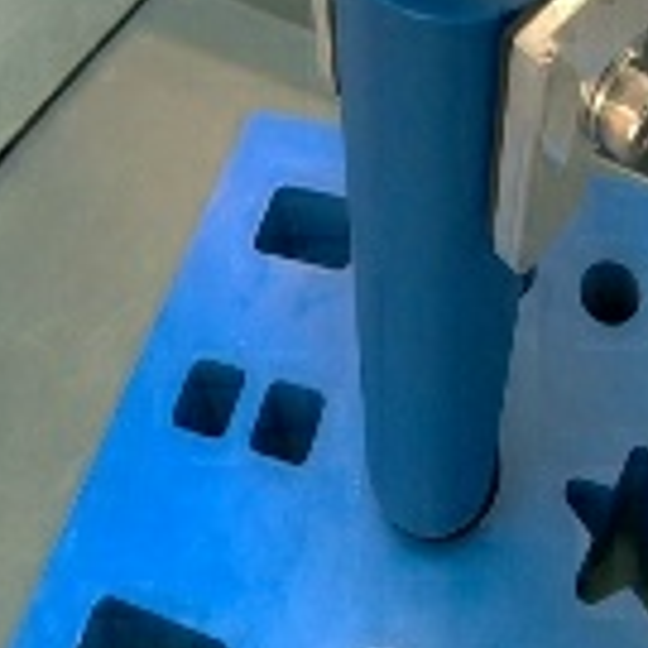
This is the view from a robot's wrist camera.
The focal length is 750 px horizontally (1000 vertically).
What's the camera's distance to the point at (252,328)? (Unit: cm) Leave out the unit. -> 29.6
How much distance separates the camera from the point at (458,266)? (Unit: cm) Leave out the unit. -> 14.3
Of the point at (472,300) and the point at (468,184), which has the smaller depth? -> point at (468,184)
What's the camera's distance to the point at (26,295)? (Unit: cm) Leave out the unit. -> 39.6
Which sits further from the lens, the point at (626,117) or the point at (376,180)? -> point at (376,180)
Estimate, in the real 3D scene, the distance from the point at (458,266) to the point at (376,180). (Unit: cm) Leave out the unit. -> 2.1
